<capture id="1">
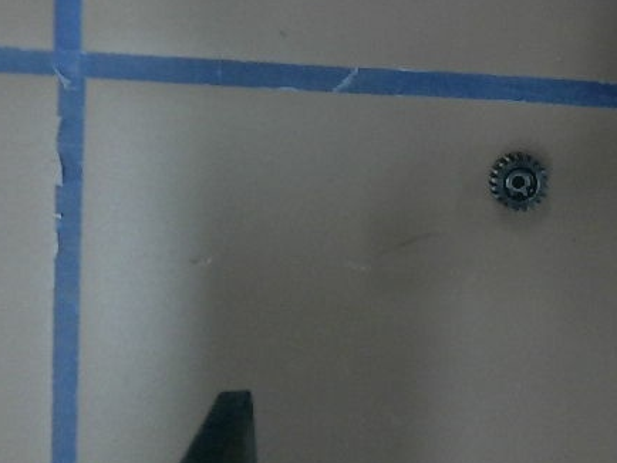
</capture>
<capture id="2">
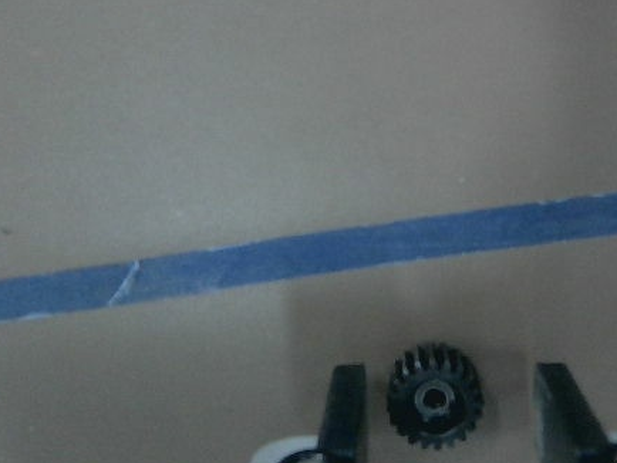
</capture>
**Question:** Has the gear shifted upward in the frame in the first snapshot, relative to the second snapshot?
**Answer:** yes

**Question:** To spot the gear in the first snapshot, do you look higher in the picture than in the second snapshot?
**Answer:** yes

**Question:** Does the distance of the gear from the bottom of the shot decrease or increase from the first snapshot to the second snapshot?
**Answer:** decrease

